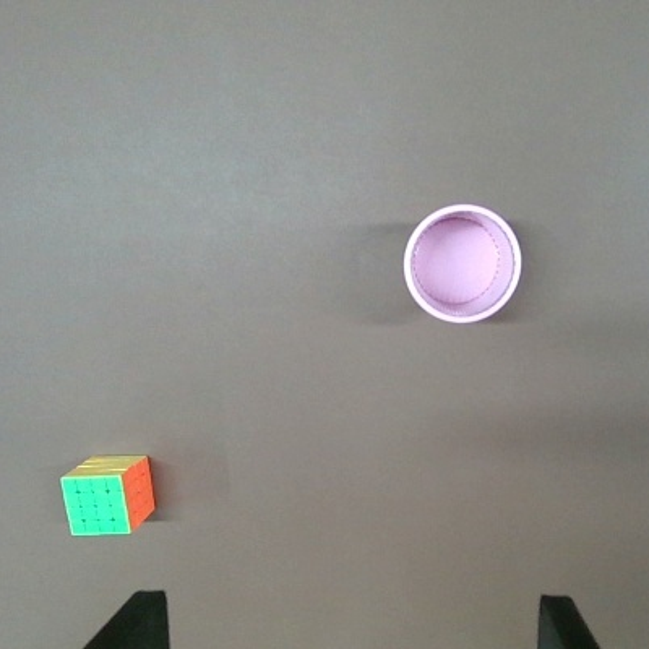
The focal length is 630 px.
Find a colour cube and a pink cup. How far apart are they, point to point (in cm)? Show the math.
Colour cube: pixel (107, 494), depth ~ 58.3 cm
Pink cup: pixel (461, 252), depth ~ 56.9 cm
Difference in the image plane ~ 39.5 cm
Depth difference = 58.3 - 56.9 = 1.4 cm
Straight-line distance = sqrt(difference in the image plane**2 + depth difference**2) = sqrt(39.5**2 + 1.4**2) = 39.5 cm
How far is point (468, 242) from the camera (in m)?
0.57
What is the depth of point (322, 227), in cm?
57.7
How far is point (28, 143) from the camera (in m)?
0.57
